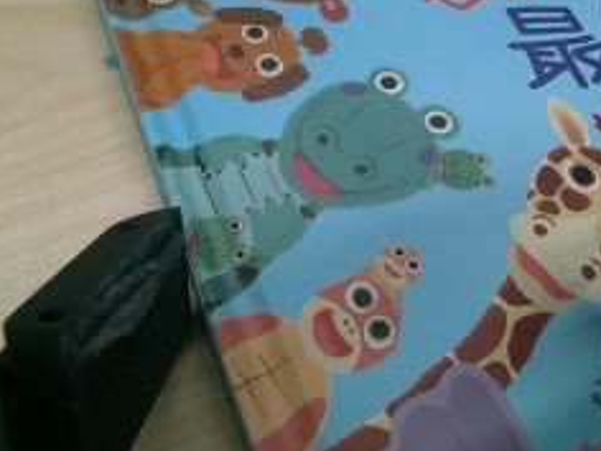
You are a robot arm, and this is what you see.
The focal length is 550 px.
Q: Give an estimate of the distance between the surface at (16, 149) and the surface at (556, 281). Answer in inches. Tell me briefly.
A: The surface at (16, 149) and the surface at (556, 281) sit about 4.4 inches from each other.
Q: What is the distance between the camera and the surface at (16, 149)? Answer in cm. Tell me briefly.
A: In camera coordinates, the surface at (16, 149) has a depth of 12.4 centimetres.
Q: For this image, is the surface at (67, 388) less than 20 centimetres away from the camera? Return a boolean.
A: true
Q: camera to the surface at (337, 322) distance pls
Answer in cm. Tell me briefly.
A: In this image, the depth of the surface at (337, 322) is roughly 9.0 centimetres.
